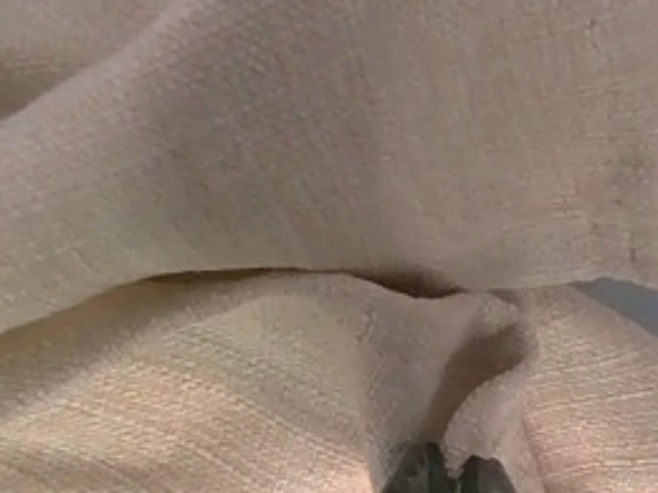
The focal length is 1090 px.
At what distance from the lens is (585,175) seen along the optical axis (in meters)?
0.127

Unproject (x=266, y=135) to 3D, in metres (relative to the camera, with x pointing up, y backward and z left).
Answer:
(0.011, -0.118, 0.006)

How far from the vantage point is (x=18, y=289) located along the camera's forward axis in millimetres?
123

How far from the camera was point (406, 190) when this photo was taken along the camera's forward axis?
126 millimetres

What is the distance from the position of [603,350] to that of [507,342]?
0.62 inches

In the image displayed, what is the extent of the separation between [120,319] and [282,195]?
0.034 m

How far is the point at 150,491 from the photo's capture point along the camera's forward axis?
170 millimetres

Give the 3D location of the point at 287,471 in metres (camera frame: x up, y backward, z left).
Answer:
(-0.035, -0.166, 0.006)

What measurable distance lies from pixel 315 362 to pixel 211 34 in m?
0.057

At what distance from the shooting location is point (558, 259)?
136 millimetres

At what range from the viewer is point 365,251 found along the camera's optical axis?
0.133 meters

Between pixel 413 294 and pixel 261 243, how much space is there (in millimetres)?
25

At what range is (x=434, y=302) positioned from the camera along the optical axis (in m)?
0.143

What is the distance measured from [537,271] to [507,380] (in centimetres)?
1.7

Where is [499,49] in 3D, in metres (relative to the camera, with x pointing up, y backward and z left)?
(0.021, -0.118, -0.019)

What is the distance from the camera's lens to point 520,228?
13.3 cm

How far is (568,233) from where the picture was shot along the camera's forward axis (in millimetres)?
133
